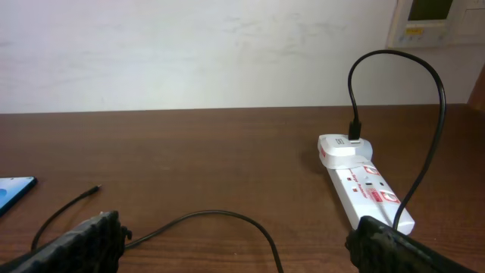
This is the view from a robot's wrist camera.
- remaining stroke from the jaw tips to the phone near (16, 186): 0.232 metres.
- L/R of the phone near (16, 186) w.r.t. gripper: Left.
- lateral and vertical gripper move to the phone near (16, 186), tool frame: 0.343 metres left and 0.153 metres down.
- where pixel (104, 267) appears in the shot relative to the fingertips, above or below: Below.
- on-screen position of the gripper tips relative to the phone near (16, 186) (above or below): Below.
